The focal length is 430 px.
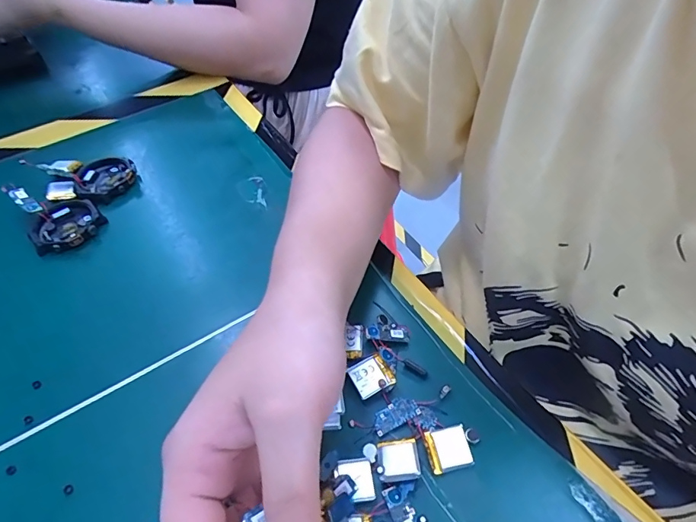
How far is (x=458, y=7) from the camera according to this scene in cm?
21.9

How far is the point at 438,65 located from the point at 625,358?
19.1 cm

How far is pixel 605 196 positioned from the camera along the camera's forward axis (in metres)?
0.212

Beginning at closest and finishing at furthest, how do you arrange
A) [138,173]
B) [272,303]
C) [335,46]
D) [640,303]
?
[272,303]
[640,303]
[138,173]
[335,46]

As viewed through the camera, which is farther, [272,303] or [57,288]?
[57,288]

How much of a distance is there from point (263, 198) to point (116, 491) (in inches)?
9.16

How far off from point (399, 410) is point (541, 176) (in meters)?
0.152

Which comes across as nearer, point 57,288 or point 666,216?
point 666,216

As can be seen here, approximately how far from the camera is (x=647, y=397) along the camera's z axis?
0.727ft

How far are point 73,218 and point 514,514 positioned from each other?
0.383 m

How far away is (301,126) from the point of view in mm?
694

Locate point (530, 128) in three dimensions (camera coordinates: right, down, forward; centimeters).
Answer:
(9.5, -6.9, 22.2)

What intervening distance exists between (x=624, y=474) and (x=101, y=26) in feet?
2.217

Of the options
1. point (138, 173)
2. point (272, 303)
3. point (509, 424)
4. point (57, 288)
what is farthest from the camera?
point (138, 173)

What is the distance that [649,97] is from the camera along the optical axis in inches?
7.13

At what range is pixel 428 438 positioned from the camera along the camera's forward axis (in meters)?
0.237

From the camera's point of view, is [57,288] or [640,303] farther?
[57,288]

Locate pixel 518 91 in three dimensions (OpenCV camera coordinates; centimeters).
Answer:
(8.8, -8.7, 21.9)

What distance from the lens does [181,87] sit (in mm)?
491

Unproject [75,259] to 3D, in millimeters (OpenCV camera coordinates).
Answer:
(-217, -1, 338)

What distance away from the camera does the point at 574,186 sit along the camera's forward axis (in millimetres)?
219

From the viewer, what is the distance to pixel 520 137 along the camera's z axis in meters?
0.226

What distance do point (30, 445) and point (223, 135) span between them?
0.999 feet
